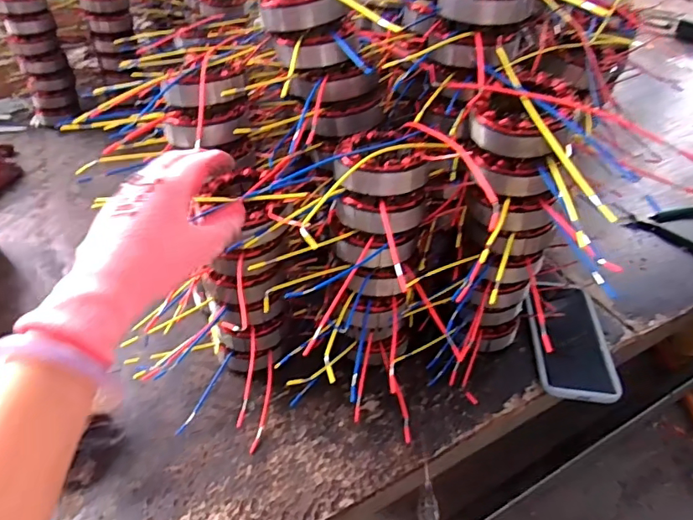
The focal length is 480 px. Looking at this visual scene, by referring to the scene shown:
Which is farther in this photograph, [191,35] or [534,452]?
[534,452]

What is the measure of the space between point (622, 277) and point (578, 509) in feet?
1.828

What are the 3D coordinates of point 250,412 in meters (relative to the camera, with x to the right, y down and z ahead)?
(-0.104, 0.161, 0.529)

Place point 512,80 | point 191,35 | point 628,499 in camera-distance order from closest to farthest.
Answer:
point 512,80, point 191,35, point 628,499

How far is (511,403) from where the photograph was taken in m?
0.533

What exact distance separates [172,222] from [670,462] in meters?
1.140

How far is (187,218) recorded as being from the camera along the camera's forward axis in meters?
0.308

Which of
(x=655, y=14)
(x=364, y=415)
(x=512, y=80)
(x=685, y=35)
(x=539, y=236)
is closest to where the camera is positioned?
(x=512, y=80)

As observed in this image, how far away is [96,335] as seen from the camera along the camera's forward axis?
9.92 inches

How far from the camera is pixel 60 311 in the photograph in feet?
0.819

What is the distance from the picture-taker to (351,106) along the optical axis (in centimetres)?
49.6

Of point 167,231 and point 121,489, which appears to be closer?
point 167,231

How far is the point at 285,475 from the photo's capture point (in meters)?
0.477

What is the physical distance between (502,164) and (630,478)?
0.881m

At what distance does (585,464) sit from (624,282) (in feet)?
1.735

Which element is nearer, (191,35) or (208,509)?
(208,509)

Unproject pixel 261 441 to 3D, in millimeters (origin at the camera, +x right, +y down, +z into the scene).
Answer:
(-86, 181, 502)

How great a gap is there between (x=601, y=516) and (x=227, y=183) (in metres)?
0.959

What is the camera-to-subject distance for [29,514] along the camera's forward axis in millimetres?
224

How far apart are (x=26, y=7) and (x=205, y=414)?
826 millimetres

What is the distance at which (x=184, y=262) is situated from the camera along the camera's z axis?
0.304 m

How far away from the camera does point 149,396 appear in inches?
21.38

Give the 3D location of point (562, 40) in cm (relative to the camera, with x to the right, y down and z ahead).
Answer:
(24.9, -25.4, 53.3)
